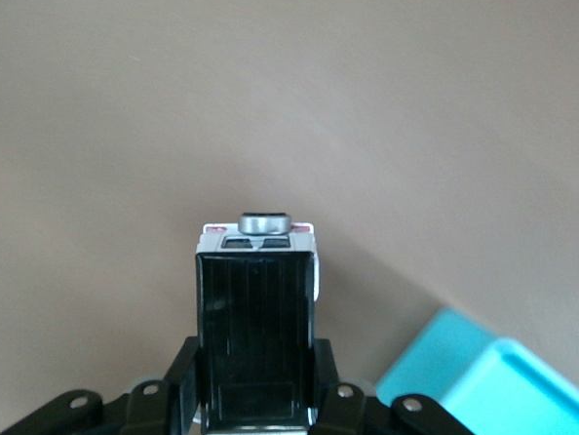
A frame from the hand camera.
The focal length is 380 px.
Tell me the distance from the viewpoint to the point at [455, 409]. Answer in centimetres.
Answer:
35.4
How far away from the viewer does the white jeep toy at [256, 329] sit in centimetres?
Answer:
14.2
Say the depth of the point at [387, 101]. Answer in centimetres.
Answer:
33.0
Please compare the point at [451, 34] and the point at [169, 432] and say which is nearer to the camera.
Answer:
point at [169, 432]
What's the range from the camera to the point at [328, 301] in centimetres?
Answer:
34.8
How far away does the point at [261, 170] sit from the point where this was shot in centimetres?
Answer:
33.8
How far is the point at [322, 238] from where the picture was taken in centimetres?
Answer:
34.3
